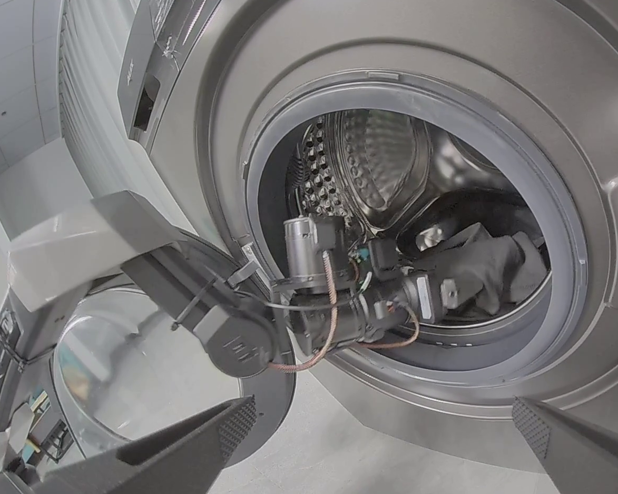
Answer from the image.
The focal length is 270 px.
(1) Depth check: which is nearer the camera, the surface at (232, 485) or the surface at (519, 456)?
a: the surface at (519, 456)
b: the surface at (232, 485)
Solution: a
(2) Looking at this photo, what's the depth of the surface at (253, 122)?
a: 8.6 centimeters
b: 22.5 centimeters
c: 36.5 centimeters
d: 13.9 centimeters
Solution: b
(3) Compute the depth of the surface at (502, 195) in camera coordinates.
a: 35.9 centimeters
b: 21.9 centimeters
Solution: a
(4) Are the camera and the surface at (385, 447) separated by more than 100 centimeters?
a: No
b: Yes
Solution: a
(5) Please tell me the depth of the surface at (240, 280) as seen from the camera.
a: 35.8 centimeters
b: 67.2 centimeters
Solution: a
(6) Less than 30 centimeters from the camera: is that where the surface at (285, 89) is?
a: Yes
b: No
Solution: a
